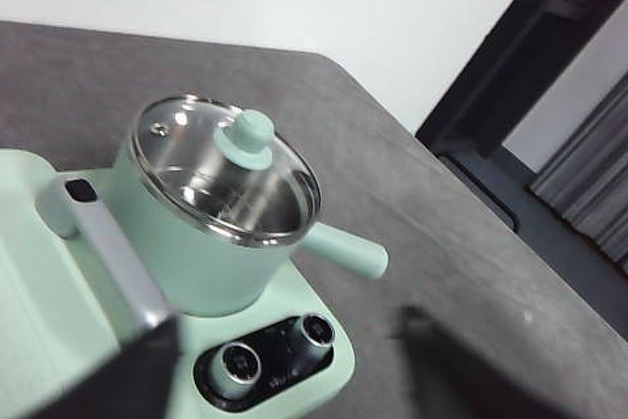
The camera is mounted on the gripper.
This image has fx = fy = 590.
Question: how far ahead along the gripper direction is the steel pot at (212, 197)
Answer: 0.282 metres

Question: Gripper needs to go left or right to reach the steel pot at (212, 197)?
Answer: left

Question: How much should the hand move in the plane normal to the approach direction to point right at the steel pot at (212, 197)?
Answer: 0.058 metres left and 0.084 metres down

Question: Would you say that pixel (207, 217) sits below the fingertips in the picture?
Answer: no

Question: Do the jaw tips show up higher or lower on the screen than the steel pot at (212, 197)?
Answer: lower

